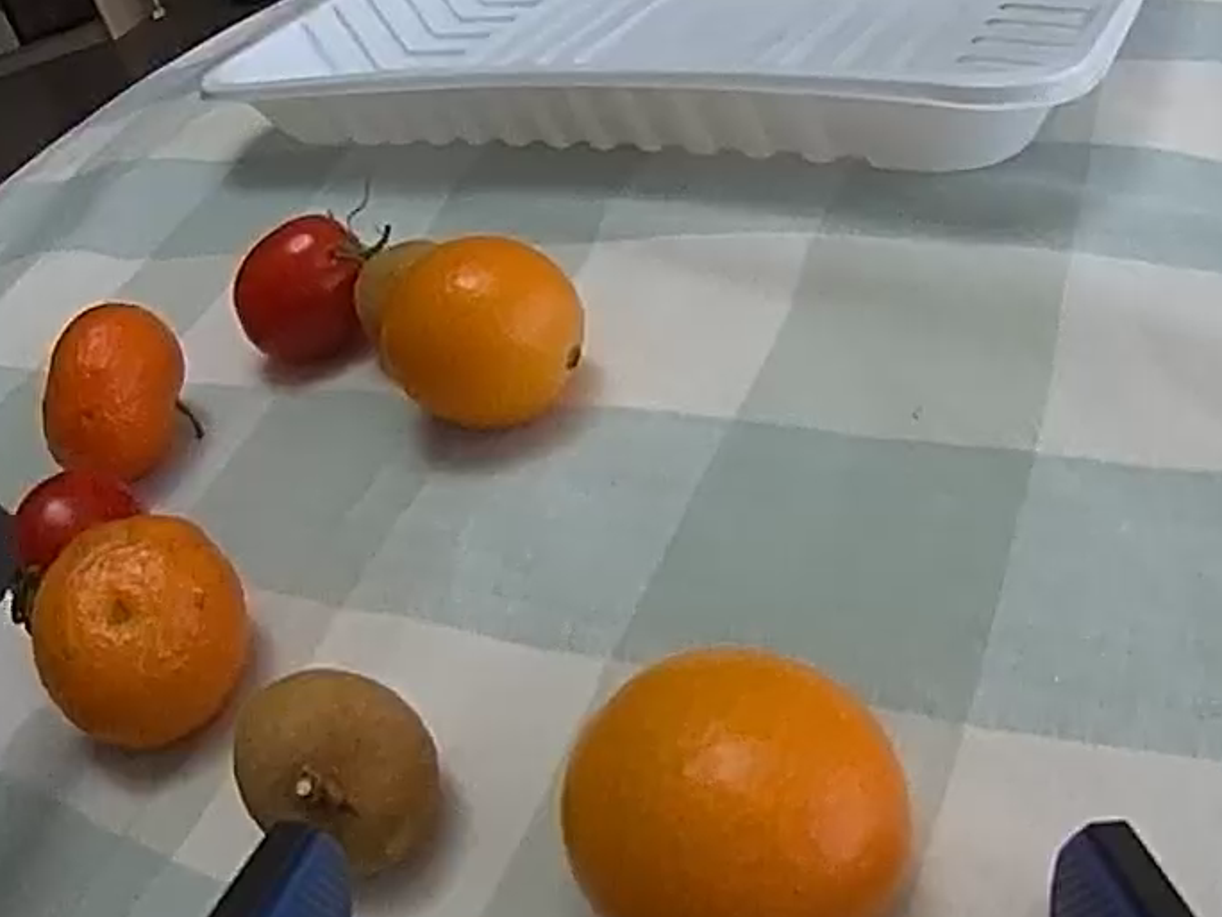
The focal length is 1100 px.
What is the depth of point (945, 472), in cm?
17.2
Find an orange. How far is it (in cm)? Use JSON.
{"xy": [736, 819], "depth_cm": 10.5}
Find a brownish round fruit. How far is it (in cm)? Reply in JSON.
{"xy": [338, 769], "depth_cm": 13.2}
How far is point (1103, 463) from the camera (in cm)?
16.6
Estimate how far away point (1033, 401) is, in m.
0.18
